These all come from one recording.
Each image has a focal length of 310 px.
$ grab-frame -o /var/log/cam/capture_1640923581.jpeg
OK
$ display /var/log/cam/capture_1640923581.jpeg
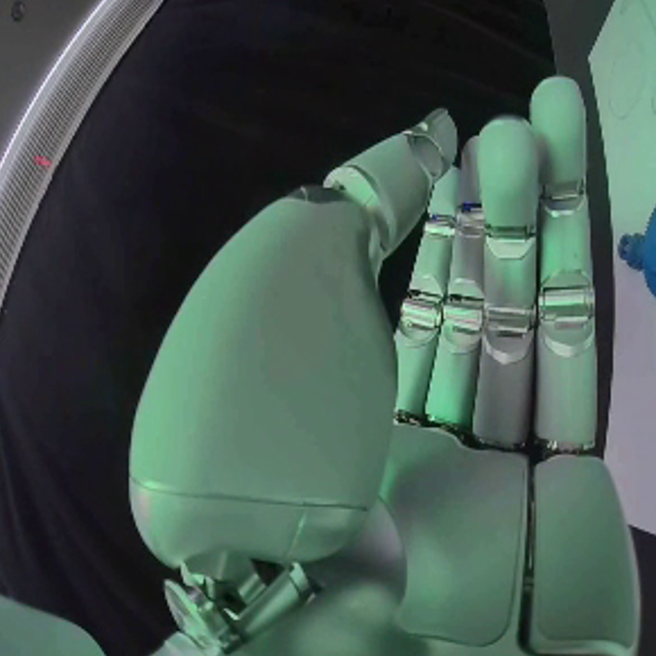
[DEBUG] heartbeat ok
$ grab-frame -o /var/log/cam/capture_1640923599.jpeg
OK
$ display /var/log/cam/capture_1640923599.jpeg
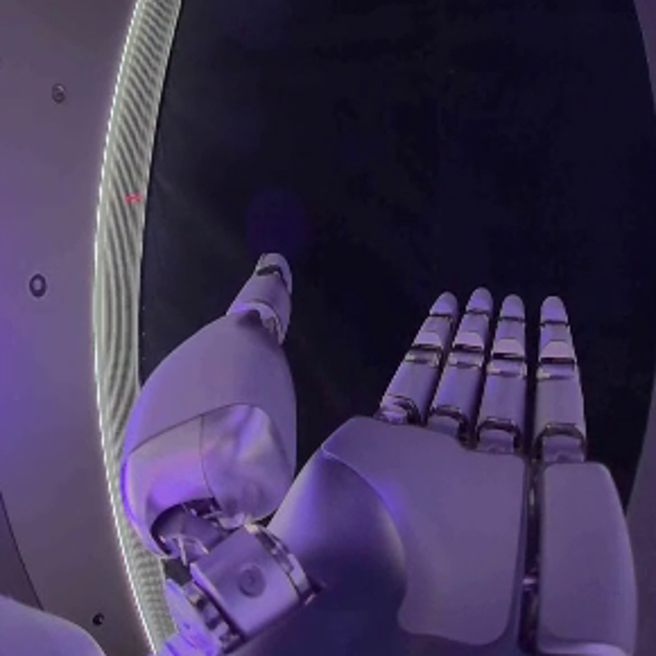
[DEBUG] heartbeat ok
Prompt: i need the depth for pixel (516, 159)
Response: 49.5 centimeters

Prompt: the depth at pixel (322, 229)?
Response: 74.5 centimeters

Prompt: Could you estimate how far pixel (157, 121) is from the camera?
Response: 112.3 centimeters

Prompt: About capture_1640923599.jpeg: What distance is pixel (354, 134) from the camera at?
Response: 66.6 centimeters

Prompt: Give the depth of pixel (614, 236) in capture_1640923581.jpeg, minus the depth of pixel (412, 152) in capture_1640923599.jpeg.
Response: -40.7 centimeters

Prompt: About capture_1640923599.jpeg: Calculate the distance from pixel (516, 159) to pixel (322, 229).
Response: 47.0 centimeters

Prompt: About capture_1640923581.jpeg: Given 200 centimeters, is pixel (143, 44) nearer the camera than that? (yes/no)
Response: Yes

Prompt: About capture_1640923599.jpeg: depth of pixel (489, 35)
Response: 46.9 centimeters

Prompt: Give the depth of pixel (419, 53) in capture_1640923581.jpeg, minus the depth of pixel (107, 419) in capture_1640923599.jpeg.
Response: -60.9 centimeters

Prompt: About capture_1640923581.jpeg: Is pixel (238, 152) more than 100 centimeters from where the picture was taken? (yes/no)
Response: No

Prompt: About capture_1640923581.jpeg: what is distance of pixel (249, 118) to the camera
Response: 74.6 centimeters

